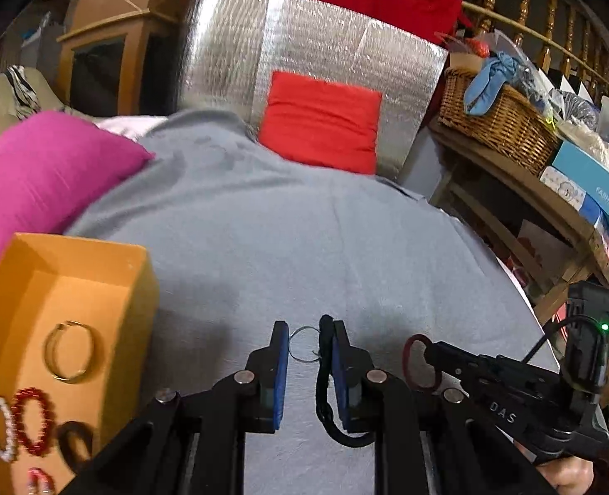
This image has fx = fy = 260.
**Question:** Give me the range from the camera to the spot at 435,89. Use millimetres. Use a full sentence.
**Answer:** Measured from the camera, the spot at 435,89 is 776 mm away.

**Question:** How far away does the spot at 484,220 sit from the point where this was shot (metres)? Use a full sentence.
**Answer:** The spot at 484,220 lies at roughly 0.825 m from the camera.

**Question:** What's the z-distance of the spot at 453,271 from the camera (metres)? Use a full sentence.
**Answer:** Looking through the camera, the spot at 453,271 is about 0.413 m away.

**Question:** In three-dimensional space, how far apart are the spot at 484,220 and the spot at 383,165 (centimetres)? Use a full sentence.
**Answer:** From the spot at 484,220 to the spot at 383,165 it is 47.9 cm.

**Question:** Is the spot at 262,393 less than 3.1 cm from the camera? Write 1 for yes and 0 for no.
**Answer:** 0

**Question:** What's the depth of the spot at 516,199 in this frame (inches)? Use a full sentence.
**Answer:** In camera coordinates, the spot at 516,199 has a depth of 29.7 in.

